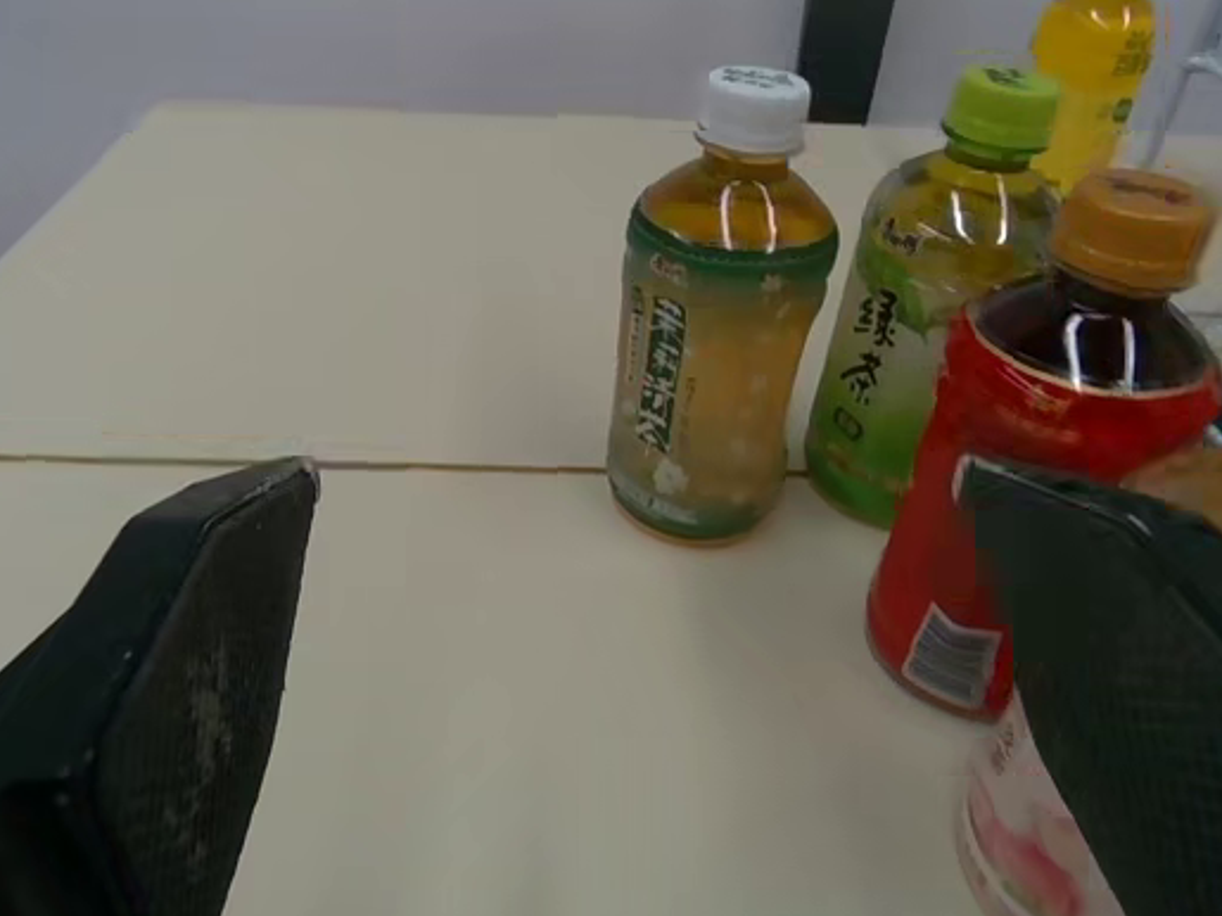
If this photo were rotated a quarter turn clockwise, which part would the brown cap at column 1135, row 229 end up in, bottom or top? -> bottom
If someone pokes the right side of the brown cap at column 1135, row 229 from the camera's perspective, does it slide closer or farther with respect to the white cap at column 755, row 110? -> closer
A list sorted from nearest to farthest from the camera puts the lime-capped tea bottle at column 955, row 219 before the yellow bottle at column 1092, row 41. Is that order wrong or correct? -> correct
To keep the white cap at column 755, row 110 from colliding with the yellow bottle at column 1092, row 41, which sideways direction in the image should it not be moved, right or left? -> right
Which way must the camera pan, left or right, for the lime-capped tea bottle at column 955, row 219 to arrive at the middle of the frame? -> right
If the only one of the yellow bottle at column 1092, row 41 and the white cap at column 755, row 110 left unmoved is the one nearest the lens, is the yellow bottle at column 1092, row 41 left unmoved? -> no
